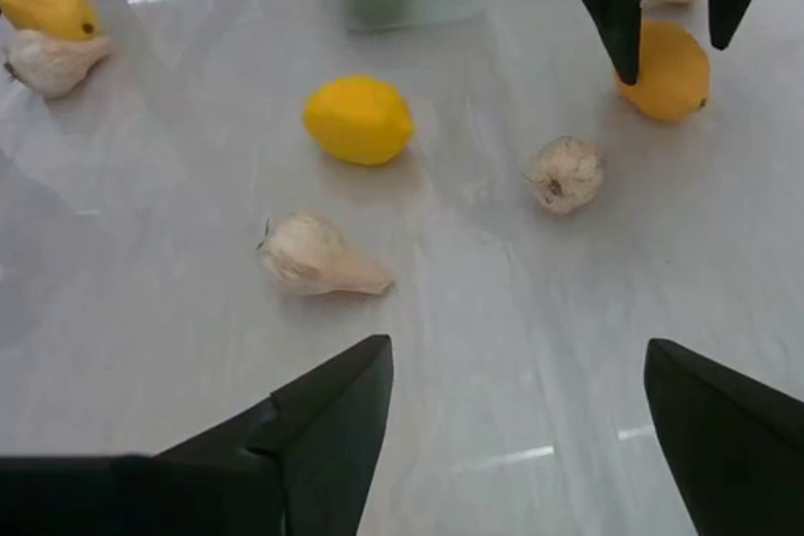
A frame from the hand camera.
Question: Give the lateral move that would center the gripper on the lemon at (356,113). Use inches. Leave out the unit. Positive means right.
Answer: -3.1

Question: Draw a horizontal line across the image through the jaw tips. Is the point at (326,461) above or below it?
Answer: below

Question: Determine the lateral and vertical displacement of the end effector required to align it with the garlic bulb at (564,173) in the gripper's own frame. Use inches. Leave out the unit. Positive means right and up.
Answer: [+1.4, +0.3]

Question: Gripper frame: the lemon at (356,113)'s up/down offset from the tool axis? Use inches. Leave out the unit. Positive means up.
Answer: +1.4

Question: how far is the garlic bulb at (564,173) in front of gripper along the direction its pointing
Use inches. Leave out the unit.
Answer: 7.0

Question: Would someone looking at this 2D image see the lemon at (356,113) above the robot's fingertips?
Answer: yes

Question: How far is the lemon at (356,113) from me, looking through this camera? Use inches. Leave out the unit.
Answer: 11.4

